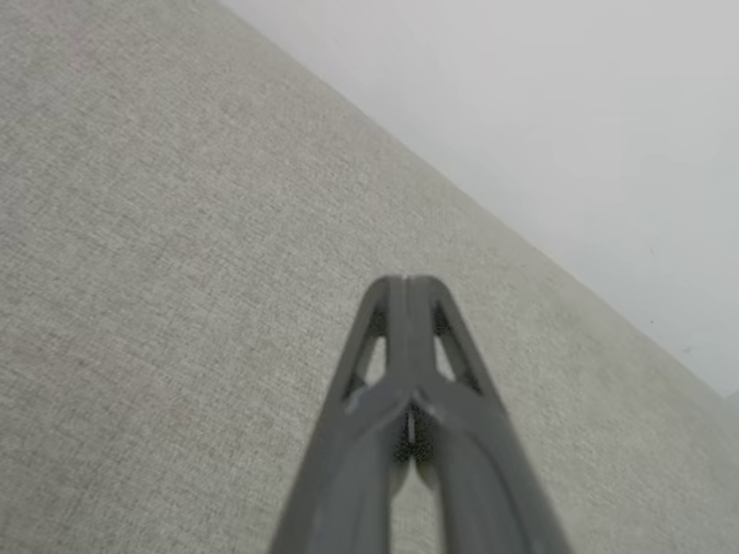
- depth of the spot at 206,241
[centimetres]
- 27 cm
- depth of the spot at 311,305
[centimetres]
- 28 cm
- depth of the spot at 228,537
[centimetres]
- 21 cm
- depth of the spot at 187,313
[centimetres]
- 24 cm
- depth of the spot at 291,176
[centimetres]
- 33 cm
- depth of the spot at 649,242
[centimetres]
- 69 cm
